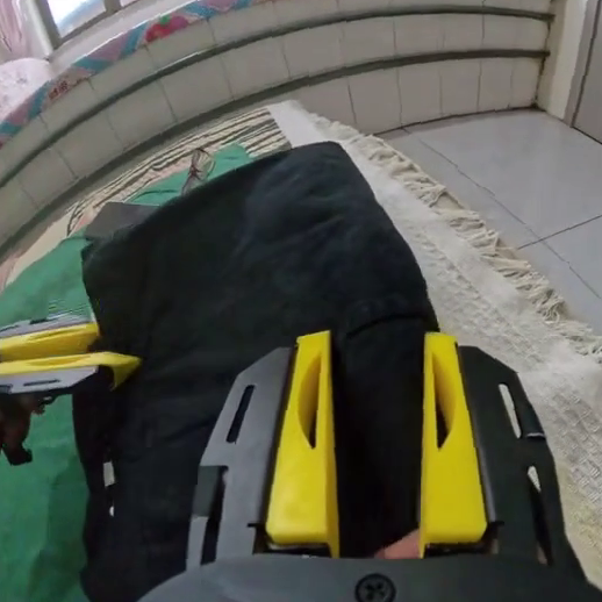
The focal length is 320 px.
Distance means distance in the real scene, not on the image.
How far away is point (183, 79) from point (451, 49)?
3.956ft

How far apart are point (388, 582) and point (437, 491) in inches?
0.99

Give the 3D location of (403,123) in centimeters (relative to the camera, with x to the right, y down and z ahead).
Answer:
(48.1, -93.4, 150.7)

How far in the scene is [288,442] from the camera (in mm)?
77

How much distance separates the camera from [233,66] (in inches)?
45.42

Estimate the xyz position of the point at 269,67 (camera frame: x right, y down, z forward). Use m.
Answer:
(-0.183, -0.959, 1.191)

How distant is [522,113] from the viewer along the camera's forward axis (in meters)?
1.440

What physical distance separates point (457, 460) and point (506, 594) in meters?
0.034

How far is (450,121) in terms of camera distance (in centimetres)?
149.7

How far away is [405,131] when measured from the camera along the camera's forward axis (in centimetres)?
149.7

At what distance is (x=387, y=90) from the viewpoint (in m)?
1.357

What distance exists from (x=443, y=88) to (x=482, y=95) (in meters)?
0.263

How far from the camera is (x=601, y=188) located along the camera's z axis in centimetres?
94.4

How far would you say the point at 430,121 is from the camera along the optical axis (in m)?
1.511

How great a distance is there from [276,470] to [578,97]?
2.072 meters

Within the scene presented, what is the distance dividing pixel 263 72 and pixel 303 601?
1.540 meters

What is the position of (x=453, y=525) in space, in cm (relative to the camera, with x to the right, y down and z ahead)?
(2.9, 4.5, 5.0)

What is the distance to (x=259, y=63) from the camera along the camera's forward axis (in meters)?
1.169
